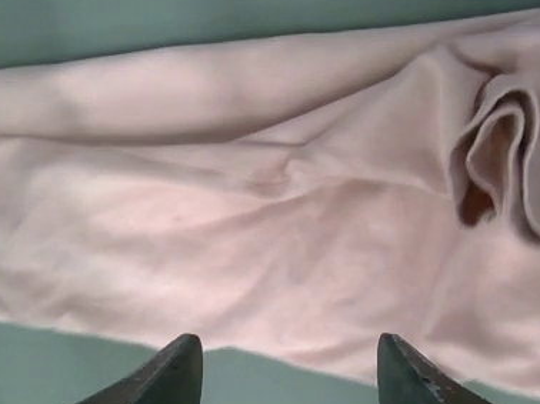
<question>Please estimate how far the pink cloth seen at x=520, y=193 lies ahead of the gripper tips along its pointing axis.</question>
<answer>I'd say 0.067 m.</answer>
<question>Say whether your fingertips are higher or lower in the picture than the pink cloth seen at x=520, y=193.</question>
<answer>In the picture, the fingertips appear lower than the pink cloth seen at x=520, y=193.</answer>
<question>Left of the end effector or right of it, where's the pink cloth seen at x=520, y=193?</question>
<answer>Right, that's it.</answer>
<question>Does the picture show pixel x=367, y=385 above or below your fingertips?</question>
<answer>In the picture, pixel x=367, y=385 is below the fingertips.</answer>
